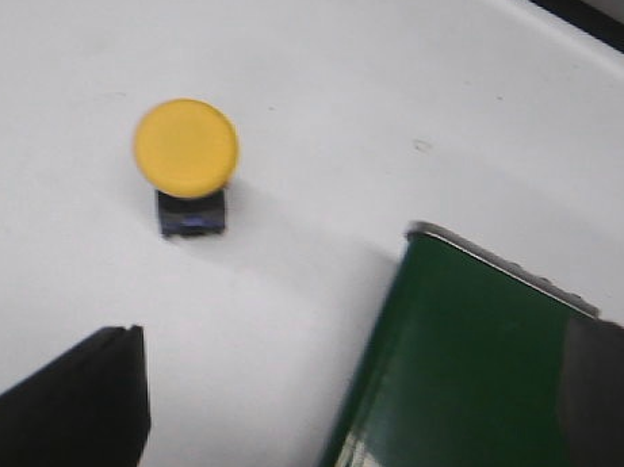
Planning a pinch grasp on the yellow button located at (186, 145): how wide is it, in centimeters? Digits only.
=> 3.7
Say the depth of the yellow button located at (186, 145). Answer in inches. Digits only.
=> 9.6
